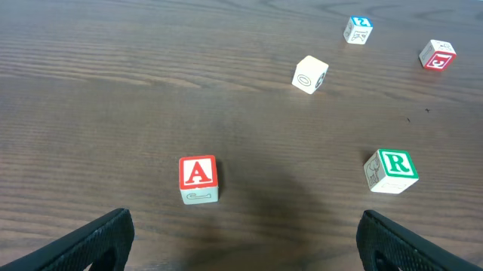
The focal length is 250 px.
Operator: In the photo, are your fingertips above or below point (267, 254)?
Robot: In the photo, the fingertips are above point (267, 254).
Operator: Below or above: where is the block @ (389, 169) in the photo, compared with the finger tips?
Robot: In the photo, the block @ (389, 169) is above the finger tips.
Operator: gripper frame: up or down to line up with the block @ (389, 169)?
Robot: It's down in the gripper's frame.
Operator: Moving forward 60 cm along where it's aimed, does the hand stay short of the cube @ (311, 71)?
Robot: No.
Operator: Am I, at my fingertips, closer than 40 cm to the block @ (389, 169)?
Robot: Yes.
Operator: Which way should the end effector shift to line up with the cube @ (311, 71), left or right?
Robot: Going by the photo, right.
